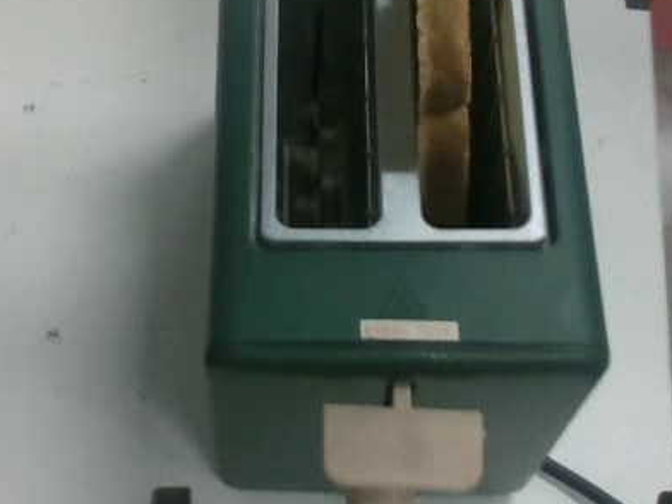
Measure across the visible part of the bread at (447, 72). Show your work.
True span ≈ 1.6 cm
Endpoints: (419, 74), (470, 72)
Span in pixels = √((470 - 419)² + (74 - 72)²) = 51 px
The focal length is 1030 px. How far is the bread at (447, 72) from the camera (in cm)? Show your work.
Distance = focal length · true span / span in pixels = 1030 · 1.6 / 51 = 32.3 cm
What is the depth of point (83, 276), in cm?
52.3
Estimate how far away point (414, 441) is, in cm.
32.8
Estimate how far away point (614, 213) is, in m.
0.53
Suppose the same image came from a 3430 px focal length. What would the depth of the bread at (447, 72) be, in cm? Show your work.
Distance = focal length · true span / span in pixels = 3430 · 1.6 / 51 = 107.6 cm
